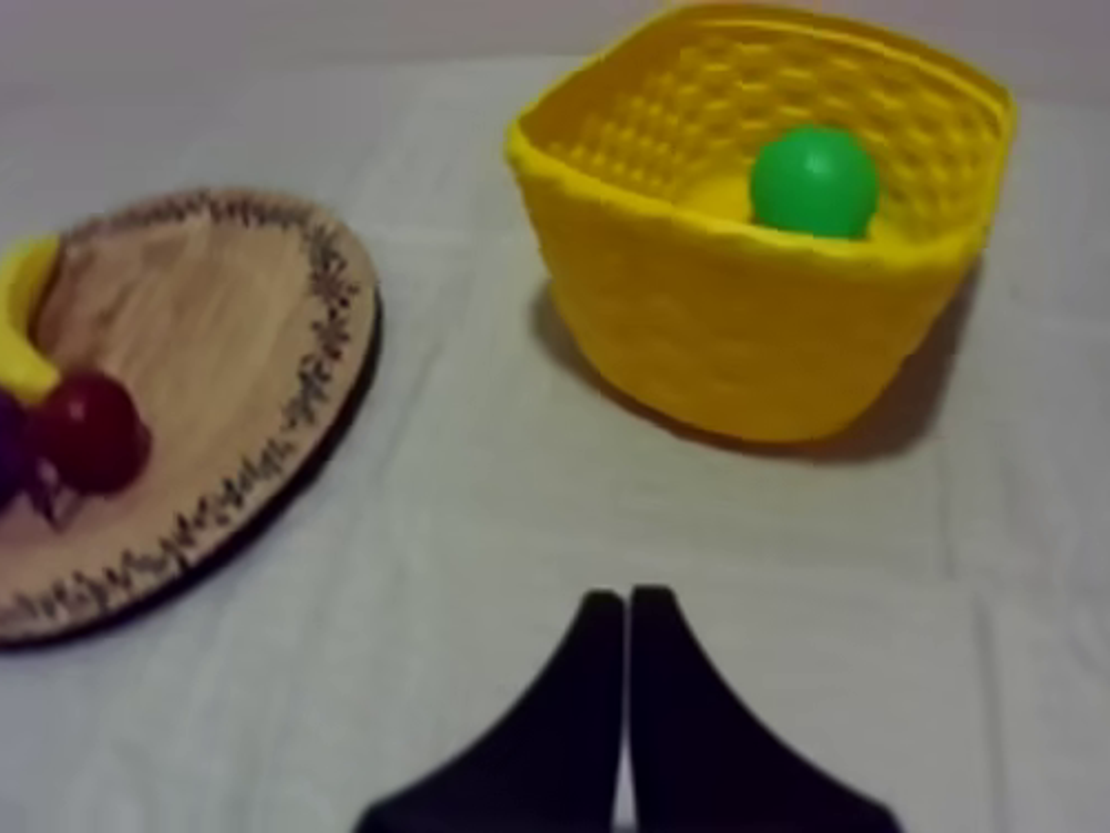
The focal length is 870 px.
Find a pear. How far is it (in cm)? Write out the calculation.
Location: (812, 184)
Endpoints: (749, 181), (876, 181)
Apparent size = 876 - 749 = 127 px
True size ≈ 5.8 cm
Depth = focal length × true size / apparent size = 870 × 5.8 / 127 = 39.7 cm
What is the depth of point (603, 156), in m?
0.38
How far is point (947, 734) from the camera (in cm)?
25.8
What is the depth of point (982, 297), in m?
0.42
